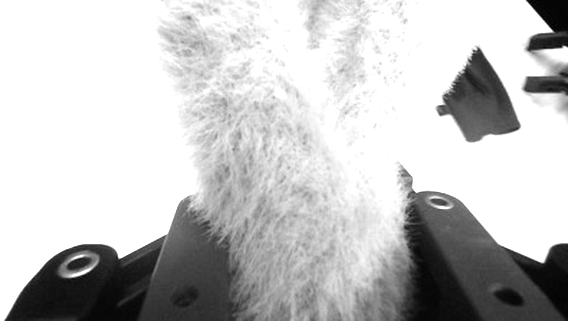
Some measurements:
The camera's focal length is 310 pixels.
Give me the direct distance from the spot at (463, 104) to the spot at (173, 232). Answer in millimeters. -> 383
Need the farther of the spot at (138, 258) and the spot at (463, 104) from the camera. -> spot at (463, 104)
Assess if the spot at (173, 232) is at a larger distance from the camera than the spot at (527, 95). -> No
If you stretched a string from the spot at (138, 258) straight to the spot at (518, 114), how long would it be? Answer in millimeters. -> 478
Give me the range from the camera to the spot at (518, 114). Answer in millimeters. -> 401
